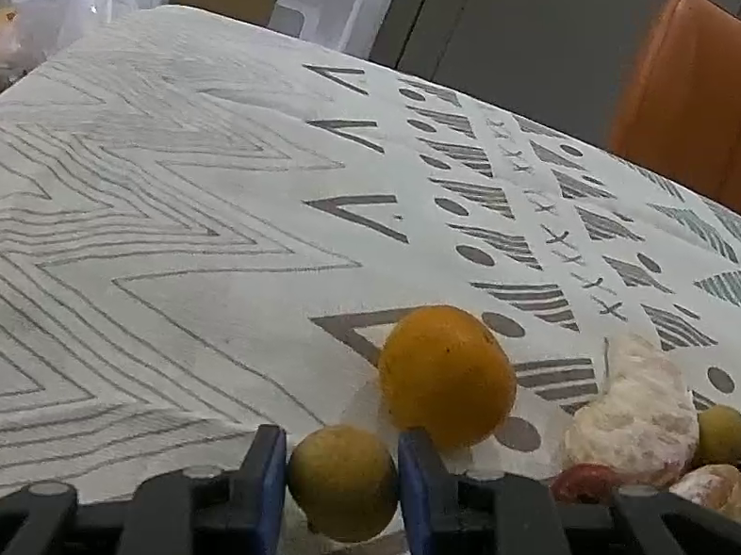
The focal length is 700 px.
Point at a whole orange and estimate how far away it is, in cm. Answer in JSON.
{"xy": [444, 372], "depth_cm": 19.1}
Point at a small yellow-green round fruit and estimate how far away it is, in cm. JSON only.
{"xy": [344, 482], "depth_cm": 13.2}
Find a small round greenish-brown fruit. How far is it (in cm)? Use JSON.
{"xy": [721, 428], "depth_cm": 23.8}
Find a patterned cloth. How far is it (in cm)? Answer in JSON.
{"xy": [176, 245], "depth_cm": 23.4}
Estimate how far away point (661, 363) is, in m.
0.261
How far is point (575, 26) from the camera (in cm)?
159.2
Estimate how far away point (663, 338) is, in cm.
29.2
